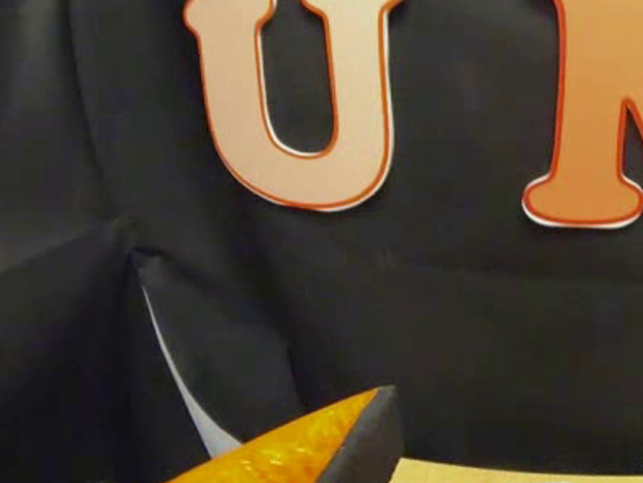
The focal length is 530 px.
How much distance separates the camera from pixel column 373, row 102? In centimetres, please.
Approximately 52.7 centimetres
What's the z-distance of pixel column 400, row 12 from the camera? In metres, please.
Approximately 0.469 metres
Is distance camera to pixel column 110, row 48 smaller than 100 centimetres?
Yes
